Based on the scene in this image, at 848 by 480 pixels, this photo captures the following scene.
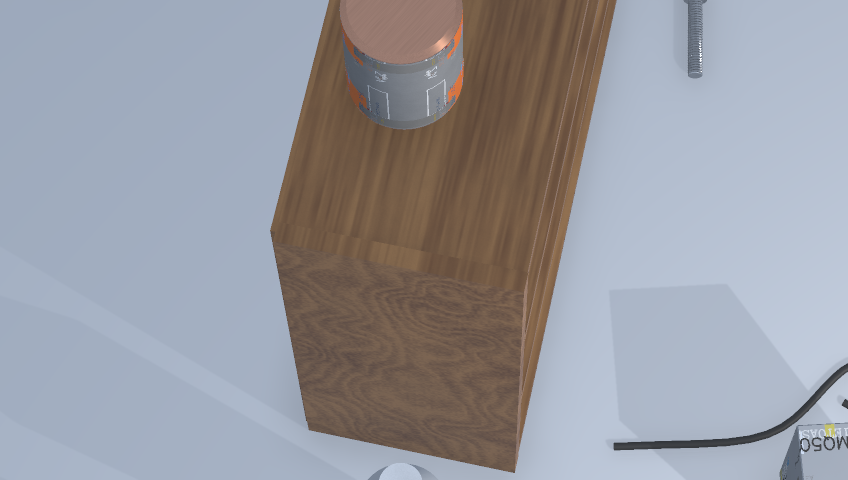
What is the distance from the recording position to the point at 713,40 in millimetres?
2255

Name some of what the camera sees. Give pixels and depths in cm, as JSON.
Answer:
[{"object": "can", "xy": [403, 59], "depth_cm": 168.7}]

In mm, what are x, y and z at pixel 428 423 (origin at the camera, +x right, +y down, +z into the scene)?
(3, 134, 2060)

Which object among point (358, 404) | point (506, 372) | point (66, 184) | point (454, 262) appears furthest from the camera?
point (66, 184)

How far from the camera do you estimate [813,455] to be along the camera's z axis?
78.87 inches

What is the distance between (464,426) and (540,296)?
0.111 metres

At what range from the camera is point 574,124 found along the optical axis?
6.803 feet

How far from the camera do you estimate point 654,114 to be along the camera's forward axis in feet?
7.326

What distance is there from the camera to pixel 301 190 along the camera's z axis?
177.5 cm

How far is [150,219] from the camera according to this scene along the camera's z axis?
2.209m

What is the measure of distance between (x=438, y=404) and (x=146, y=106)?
0.396 metres

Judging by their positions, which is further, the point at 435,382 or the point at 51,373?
the point at 51,373

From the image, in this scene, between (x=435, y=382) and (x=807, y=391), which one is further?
(x=807, y=391)

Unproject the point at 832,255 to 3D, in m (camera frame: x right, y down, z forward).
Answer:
(0.316, 0.012, 2.189)

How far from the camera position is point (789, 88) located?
2239mm

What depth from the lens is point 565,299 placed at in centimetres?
218.0

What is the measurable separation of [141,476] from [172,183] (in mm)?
238

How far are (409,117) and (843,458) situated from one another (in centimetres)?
45.1
